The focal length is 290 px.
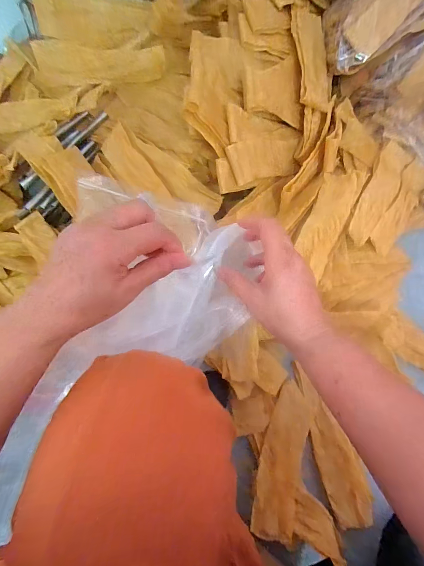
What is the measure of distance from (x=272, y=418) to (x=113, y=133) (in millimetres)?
722

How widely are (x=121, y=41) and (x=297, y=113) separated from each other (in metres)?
0.459

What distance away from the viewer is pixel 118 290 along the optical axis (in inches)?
8.73

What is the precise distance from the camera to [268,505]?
53.4 centimetres

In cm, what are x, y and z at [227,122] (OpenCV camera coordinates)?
(3.3, -34.0, 61.3)

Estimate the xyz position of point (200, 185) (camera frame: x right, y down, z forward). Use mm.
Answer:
(-26, -220, 652)

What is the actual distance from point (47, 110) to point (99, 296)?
74.9cm

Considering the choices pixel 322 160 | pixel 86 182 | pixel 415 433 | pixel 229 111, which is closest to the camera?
pixel 415 433

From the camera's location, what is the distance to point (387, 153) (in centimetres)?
73.8

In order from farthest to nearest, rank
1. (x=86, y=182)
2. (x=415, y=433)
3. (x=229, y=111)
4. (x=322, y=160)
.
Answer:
(x=322, y=160) → (x=229, y=111) → (x=86, y=182) → (x=415, y=433)

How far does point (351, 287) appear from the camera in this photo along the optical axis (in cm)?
65.5

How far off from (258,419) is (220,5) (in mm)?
1022

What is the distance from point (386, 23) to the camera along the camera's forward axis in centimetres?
64.6

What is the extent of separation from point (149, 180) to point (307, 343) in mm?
530

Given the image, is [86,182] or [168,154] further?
[168,154]

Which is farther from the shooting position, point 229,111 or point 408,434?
point 229,111

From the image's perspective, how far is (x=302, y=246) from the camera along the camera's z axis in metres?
0.611

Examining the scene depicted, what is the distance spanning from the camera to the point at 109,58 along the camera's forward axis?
69.7 centimetres

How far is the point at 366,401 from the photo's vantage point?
0.230 metres

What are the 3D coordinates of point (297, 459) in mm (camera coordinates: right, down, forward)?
(173, 357, 582)

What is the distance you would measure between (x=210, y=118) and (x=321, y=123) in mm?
319

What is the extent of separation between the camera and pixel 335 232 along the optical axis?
24.81 inches

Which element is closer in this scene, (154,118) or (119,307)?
(119,307)
